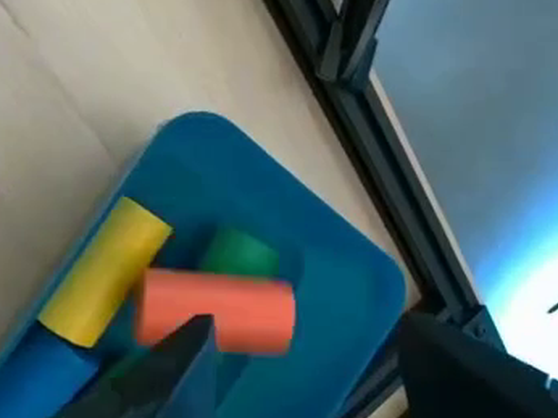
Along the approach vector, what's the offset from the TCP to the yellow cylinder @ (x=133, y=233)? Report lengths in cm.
9.9
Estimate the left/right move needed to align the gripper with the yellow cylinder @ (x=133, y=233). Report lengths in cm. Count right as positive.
-5.7
